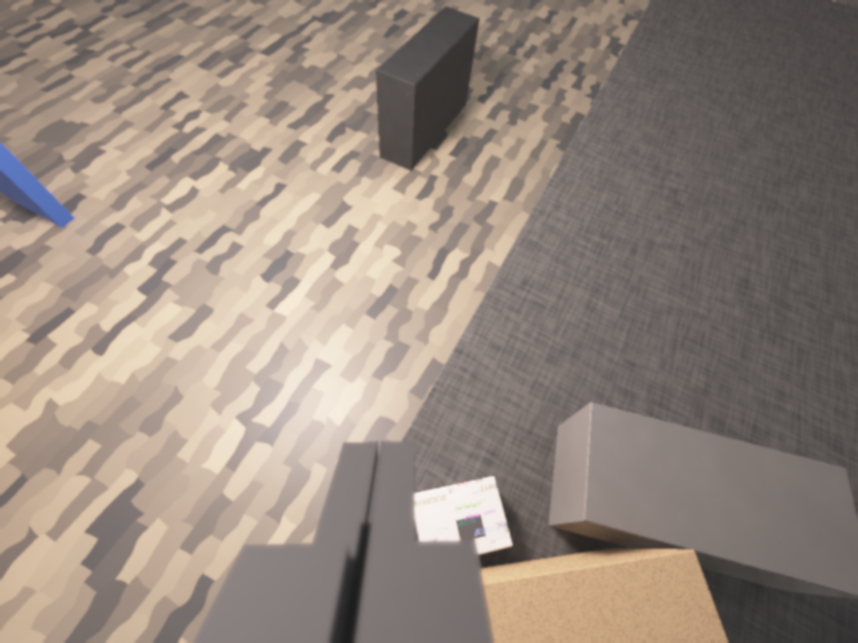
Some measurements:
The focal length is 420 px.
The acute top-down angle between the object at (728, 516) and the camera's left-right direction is 14 deg.
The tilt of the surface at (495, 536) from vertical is 90 deg.
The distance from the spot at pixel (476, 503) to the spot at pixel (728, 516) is 8.6 inches.
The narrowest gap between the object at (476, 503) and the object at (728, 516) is 2.0 inches.
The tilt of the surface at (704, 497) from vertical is 90 deg.
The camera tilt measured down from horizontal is 61 deg.
